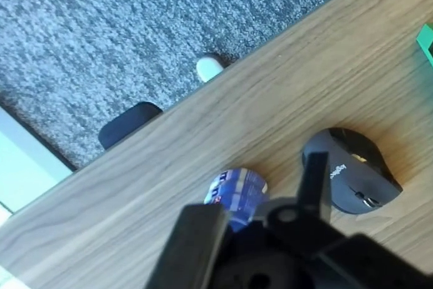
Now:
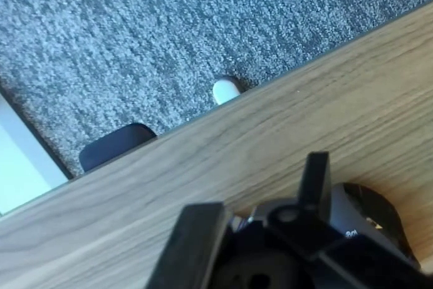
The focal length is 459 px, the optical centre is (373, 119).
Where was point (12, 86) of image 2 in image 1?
[1, 90]
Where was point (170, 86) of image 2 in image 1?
[154, 70]
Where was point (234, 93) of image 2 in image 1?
[218, 69]
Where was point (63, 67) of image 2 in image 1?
[48, 65]
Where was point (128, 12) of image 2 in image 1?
[102, 4]
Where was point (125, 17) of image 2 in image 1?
[99, 8]
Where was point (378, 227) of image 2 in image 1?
[363, 160]
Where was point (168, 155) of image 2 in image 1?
[176, 124]
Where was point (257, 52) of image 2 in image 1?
[233, 27]
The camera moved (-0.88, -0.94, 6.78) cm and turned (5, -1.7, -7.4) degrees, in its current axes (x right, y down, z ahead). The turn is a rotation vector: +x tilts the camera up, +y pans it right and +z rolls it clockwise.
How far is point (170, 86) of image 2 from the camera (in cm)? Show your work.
Match in image 1: (154, 70)
Lens distortion: small
Corrected for the turn = (154, 70) rotated by (-5, 1.7, 7.4) degrees = (177, 84)
Shift in x = 177 - 170 = 7 px, too small to triangulate
Depth by eye ≈ 111.5 cm
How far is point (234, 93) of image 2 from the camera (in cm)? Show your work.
Match in image 1: (218, 69)
Lens distortion: small
Corrected for the turn = (218, 69) rotated by (-5, 1.7, 7.4) degrees = (239, 91)
Shift in x = 239 - 234 = 5 px, too small to triangulate
Depth by eye ≈ 109.5 cm
